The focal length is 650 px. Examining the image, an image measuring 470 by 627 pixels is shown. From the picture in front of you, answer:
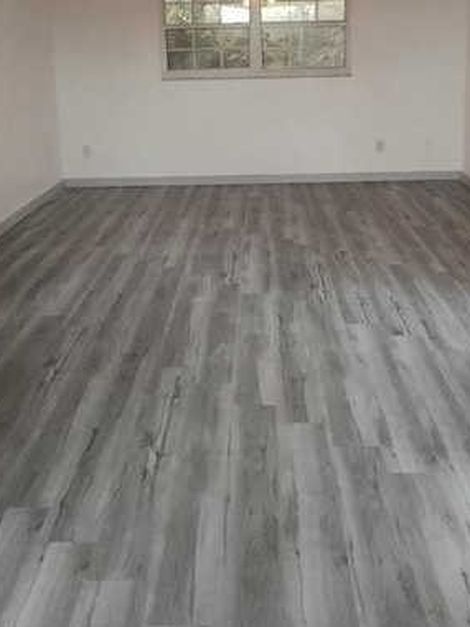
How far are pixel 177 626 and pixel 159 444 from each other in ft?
2.51

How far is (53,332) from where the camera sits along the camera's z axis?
3380mm

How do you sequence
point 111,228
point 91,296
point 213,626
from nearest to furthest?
1. point 213,626
2. point 91,296
3. point 111,228

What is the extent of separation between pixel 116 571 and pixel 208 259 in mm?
2617

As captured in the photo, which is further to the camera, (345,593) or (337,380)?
(337,380)

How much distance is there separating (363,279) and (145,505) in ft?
7.12

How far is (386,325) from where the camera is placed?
10.9 ft

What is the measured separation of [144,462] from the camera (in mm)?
2385

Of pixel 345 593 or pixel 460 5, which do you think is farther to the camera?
pixel 460 5

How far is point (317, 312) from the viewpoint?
11.5ft

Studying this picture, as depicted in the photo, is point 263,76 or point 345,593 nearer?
point 345,593

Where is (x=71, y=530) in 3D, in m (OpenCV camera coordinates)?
(-0.47, 0.60, 2.11)

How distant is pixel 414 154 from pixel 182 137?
2329 millimetres

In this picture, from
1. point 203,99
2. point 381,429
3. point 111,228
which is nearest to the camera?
point 381,429

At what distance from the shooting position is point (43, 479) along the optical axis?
2330 mm

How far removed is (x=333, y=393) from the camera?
8.96ft

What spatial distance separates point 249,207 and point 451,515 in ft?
12.7

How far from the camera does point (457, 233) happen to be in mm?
4763

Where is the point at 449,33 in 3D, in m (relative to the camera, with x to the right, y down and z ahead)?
(2.07, -2.68, 5.80)

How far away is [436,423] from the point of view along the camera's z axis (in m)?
2.52

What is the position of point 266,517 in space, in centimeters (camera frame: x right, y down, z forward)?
(10, 58, 211)

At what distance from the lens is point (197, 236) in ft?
15.9

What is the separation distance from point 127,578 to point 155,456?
53 centimetres
